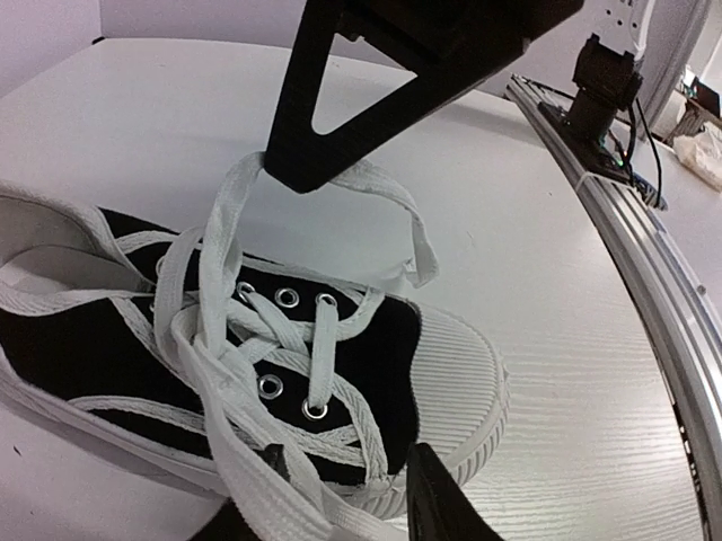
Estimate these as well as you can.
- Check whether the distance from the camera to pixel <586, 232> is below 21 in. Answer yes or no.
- yes
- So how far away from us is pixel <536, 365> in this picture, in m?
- 0.197 m
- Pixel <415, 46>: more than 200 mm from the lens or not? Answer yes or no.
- no
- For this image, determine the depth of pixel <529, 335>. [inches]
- 8.3 in
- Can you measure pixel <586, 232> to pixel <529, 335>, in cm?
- 16.4 cm
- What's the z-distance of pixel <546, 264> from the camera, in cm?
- 26.3 cm
